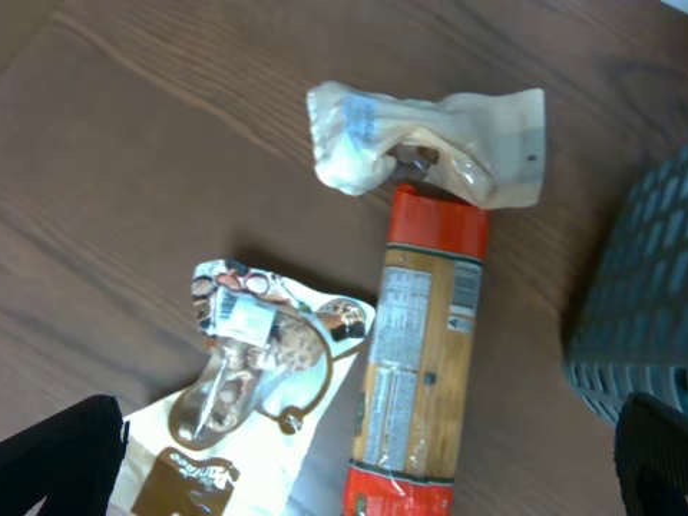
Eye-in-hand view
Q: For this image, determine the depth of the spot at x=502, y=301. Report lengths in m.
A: 0.42 metres.
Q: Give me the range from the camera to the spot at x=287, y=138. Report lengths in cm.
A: 45 centimetres.
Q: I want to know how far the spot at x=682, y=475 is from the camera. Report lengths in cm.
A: 8 centimetres.
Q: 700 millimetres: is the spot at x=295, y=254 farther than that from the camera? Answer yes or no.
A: No.
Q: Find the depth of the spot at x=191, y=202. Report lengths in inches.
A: 17 inches.
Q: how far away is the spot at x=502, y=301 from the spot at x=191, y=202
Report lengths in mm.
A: 302 millimetres.
